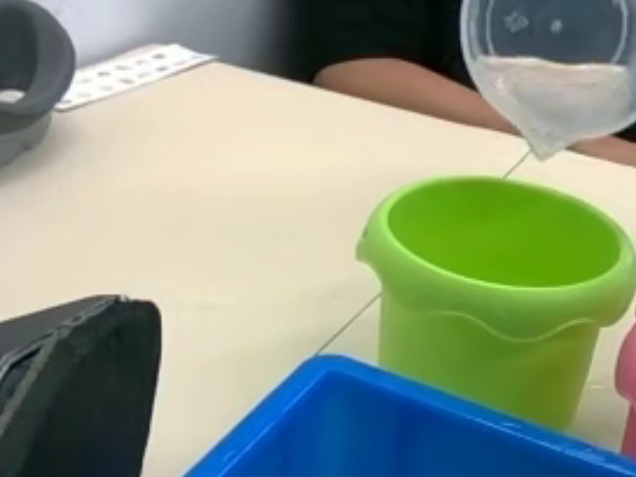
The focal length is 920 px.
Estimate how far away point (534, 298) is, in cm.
34.3
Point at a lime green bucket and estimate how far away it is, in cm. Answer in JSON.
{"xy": [496, 337], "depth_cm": 34.8}
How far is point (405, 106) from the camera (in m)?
0.881
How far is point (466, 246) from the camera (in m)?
0.415
